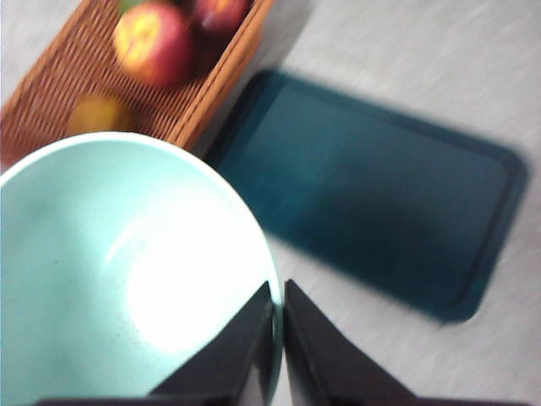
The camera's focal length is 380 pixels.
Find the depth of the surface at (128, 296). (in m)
0.151m
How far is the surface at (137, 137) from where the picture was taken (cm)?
11.3cm
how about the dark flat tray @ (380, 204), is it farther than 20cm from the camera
yes
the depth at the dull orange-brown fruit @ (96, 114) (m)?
0.343m
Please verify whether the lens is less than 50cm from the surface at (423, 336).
yes
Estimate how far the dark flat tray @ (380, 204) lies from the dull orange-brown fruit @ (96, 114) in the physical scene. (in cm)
26.3cm
